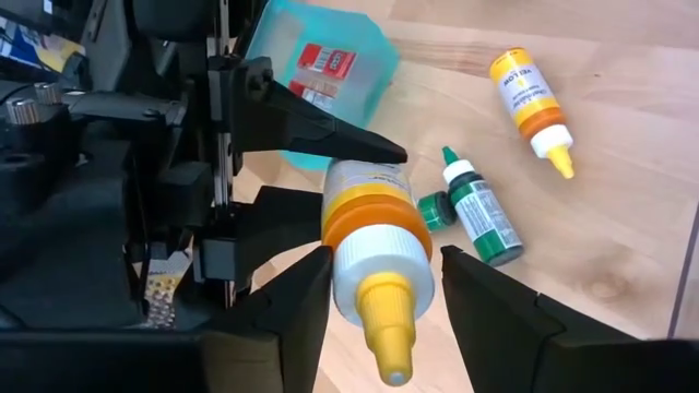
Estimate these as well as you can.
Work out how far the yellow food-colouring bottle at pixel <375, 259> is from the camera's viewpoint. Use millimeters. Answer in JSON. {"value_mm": 93}
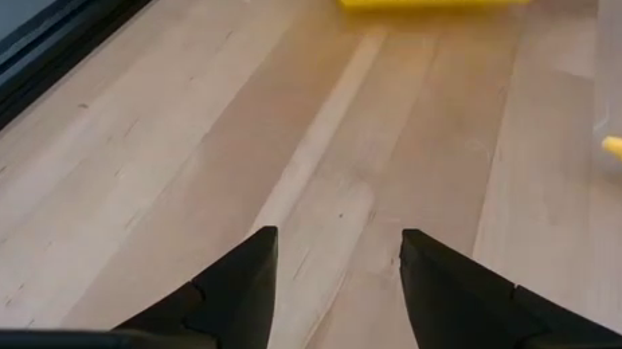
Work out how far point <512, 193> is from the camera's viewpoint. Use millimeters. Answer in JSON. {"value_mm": 213}
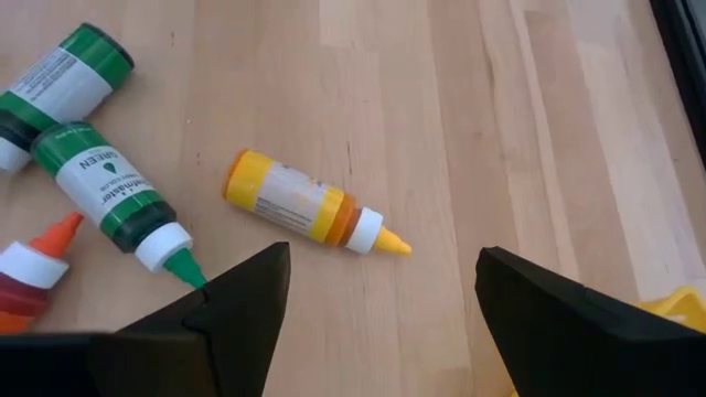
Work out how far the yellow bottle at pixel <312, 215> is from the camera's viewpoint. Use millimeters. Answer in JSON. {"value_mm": 208}
